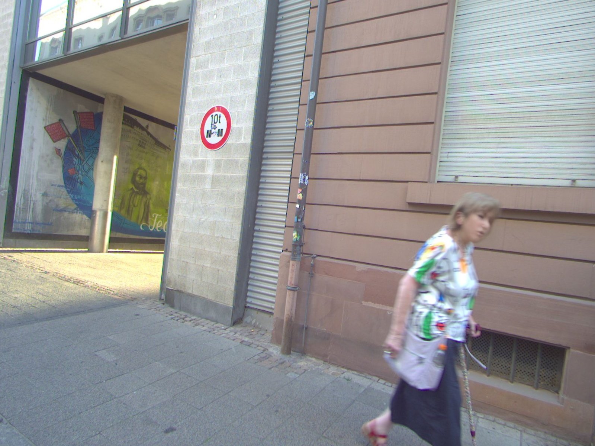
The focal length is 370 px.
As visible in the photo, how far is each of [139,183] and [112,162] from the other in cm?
167

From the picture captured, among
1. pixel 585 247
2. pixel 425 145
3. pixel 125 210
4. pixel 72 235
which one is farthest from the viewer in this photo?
pixel 125 210

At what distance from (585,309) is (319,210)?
2.41 metres

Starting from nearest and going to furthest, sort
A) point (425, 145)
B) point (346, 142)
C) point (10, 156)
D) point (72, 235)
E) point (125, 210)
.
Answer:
1. point (425, 145)
2. point (346, 142)
3. point (10, 156)
4. point (72, 235)
5. point (125, 210)

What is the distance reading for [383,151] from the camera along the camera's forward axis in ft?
12.0

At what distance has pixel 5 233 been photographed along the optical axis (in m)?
8.82

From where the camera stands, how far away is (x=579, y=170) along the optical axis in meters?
3.03

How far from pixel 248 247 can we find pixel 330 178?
1454 millimetres

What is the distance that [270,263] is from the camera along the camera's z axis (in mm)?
4571

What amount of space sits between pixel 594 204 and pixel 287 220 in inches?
111

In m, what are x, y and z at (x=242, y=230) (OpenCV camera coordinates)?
(-0.69, 0.09, 4.61)

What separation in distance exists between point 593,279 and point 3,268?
8.69m

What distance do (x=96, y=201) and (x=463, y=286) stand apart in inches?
405

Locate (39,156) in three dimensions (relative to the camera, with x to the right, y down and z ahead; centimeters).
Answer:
(-652, -162, 935)

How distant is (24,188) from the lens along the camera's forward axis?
914 centimetres

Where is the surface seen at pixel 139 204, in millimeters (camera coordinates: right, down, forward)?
(-5068, -575, 11838)

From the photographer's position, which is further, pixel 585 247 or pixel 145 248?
pixel 145 248

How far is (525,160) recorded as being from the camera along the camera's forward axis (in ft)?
10.6

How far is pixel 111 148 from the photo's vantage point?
10.1 m

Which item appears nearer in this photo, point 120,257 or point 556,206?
point 556,206

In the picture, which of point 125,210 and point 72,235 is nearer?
point 72,235

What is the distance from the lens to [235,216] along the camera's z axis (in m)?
4.67

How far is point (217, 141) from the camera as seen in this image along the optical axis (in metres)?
4.86
